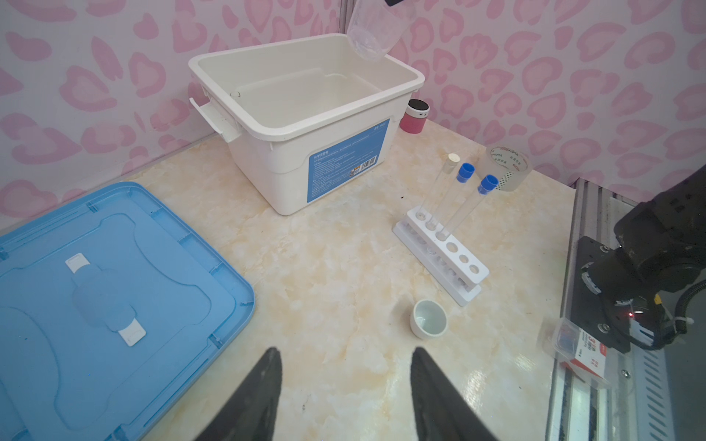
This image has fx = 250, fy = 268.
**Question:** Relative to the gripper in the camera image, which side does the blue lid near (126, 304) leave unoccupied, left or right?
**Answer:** right

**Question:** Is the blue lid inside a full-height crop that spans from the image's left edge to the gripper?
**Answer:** yes

